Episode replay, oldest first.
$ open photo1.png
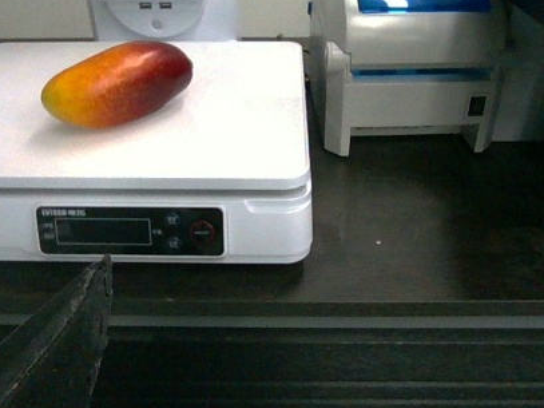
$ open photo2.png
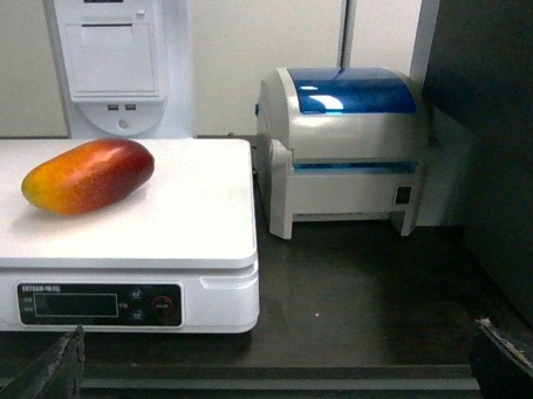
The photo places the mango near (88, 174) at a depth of 0.402 meters.
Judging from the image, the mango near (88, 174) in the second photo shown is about 0.113 meters long.
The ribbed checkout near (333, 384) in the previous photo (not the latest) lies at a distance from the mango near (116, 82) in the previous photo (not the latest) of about 0.283 meters.
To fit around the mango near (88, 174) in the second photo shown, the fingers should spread 0.056 meters.
